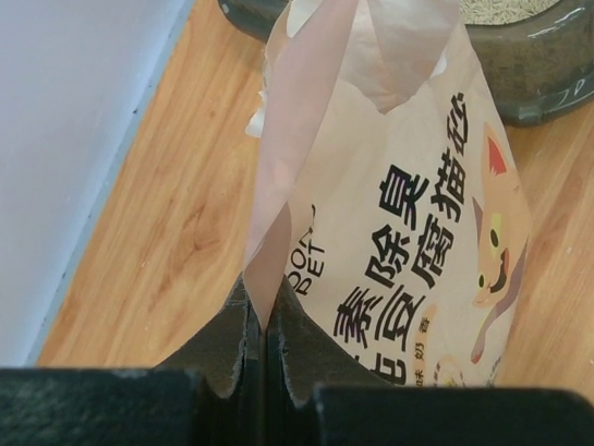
Q1. How far does the camera sit from the surface at (312,209), in cm? Number only.
A1. 14.5

Q2. How far does the camera sit from the surface at (437,139), in cm? Number only.
A2. 20.5

Q3. How far does the camera sit from the surface at (378,338), in cm? Number only.
A3. 18.5

Q4. How far does the camera sit from the surface at (59,13), in cm? Number only.
A4. 46.5

Q5. How far does the camera sit from the surface at (580,58), in cm? Number only.
A5. 28.4

Q6. How far does the camera sit from the surface at (51,290), in cm? Number only.
A6. 57.6

